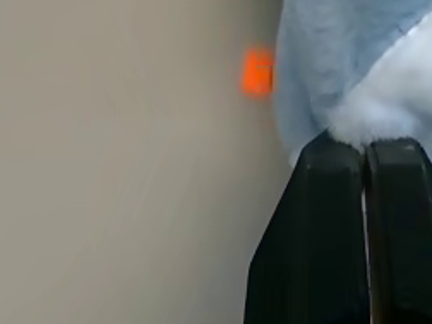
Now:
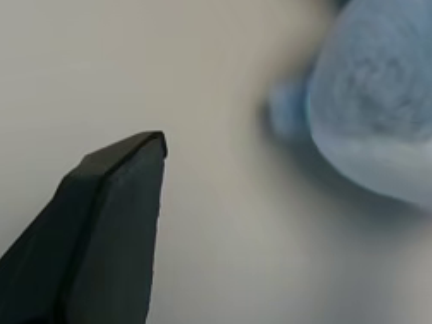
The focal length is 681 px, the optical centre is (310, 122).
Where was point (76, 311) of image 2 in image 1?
on the gripper
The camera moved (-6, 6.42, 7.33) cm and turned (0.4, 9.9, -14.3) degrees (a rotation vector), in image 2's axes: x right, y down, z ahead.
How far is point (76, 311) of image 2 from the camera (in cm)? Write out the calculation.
Match in image 1: it moves with the camera, so can't triangulate
Depth by eye ≈ 7.9 cm
